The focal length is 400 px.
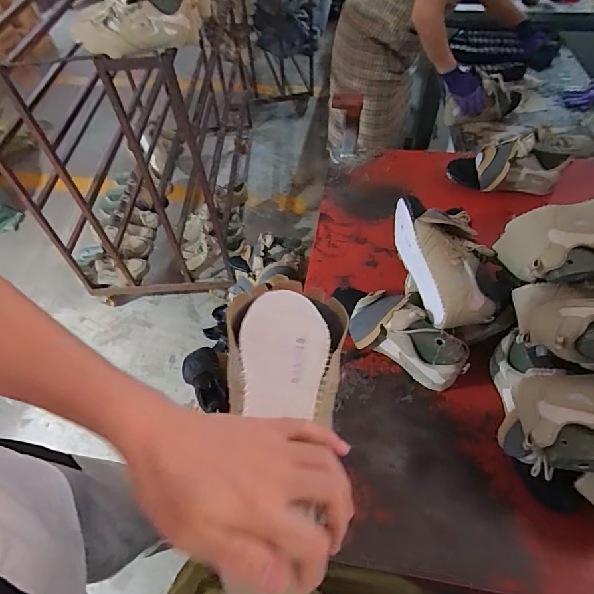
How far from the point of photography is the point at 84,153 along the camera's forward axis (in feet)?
7.096

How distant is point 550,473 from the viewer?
1.789ft

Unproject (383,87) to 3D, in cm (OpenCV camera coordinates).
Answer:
(30.3, -73.2, 140.9)

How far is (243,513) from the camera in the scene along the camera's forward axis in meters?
0.239

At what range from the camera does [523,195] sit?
0.990m

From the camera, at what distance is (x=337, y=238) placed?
0.958 metres

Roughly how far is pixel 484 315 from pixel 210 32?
237.6 centimetres

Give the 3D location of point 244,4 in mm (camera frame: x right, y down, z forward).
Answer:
(-295, -1656, 2282)

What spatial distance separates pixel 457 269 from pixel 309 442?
0.468 metres

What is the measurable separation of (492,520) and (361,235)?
2.010 ft

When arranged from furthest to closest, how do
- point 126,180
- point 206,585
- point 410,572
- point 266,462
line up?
1. point 126,180
2. point 206,585
3. point 410,572
4. point 266,462

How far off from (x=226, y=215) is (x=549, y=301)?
147.8cm

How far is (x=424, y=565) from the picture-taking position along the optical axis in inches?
22.13

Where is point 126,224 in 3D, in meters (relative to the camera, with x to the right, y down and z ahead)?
(-0.744, -0.315, 1.762)

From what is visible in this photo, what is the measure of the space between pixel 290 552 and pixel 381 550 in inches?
16.34

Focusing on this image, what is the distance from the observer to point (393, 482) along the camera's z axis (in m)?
0.631

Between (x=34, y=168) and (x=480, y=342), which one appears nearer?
(x=480, y=342)

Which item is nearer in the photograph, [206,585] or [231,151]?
[206,585]

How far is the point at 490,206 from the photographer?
0.981 meters

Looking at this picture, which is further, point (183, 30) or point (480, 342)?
point (183, 30)

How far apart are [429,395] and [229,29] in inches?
91.67

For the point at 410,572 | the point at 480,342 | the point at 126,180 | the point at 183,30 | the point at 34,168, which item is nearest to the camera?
the point at 410,572

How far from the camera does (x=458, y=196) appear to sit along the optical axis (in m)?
1.004
